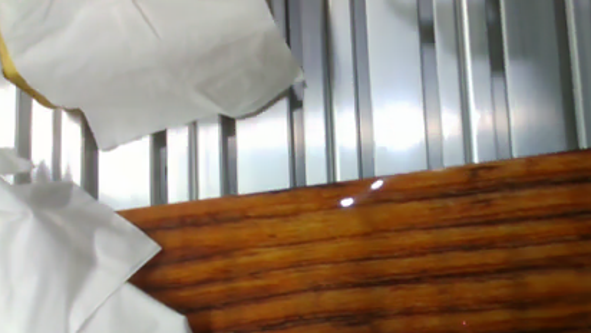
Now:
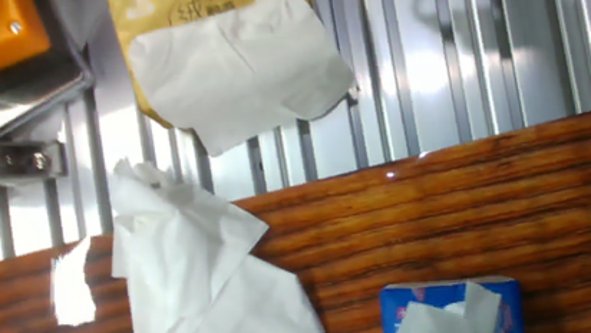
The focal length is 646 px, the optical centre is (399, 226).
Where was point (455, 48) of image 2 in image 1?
[434, 50]
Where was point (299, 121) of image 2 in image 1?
[222, 118]
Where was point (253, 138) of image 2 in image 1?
[159, 133]
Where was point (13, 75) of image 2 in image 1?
out of view
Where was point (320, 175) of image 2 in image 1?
[241, 191]
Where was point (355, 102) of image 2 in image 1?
[299, 103]
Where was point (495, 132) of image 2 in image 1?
[474, 160]
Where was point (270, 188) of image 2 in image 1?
[172, 199]
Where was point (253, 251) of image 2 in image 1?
[133, 279]
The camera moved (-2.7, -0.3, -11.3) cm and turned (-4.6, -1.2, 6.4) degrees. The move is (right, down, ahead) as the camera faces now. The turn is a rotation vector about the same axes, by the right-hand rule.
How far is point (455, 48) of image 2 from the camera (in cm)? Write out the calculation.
In image 1: (434, 50)
Lens distortion: small
With the camera's turn undone = (434, 50) rotated by (4.6, 1.2, -6.4) degrees = (425, -11)
Shift in y = -11 - 48 = -59 px
Pixels from centre = -11 - 226 = -237 px
Depth = (focal length · move down - pixels from centre · move ahead) / shift = (646 · (-0.3) - (-237) · (-11.3)) / (-59) = (-193.8 - 2678.1) / (-59) = -2871.9 / (-59) = 48.7 cm
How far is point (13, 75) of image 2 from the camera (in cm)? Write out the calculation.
In image 1: out of view, so can't triangulate
Estimated depth ≈ 46.0 cm
